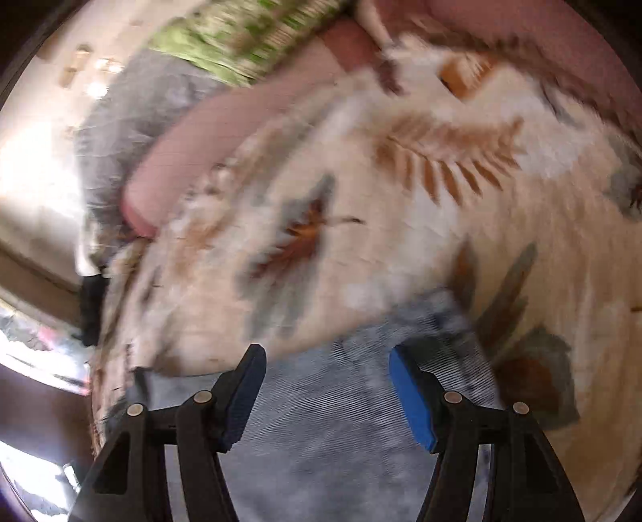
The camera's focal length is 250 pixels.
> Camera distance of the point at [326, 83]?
Around 38.1 cm
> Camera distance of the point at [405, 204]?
Around 17.9 cm
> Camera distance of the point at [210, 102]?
Around 37.5 cm
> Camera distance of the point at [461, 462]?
Around 4.5 cm
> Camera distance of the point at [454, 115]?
Around 18.5 cm
